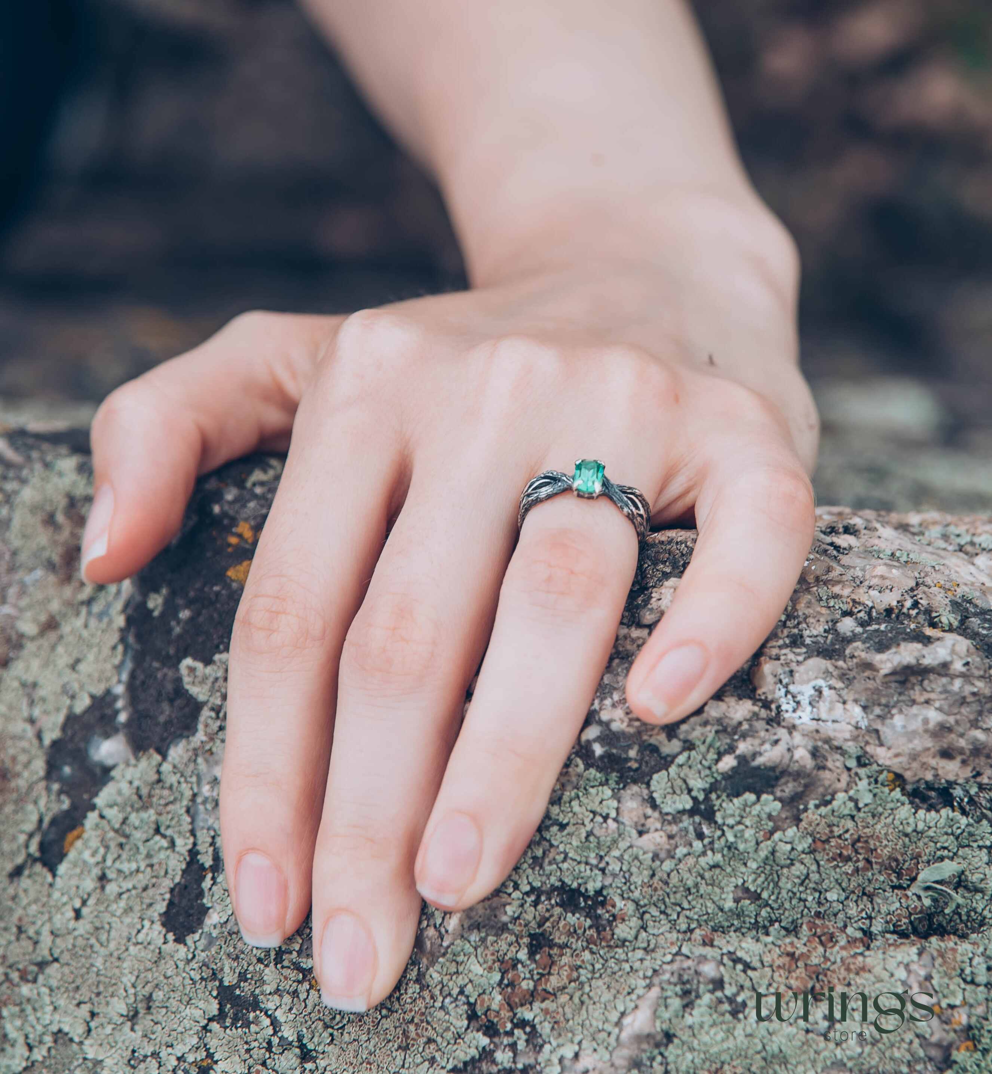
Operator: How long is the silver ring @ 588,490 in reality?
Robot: About 2.0 centimetres.
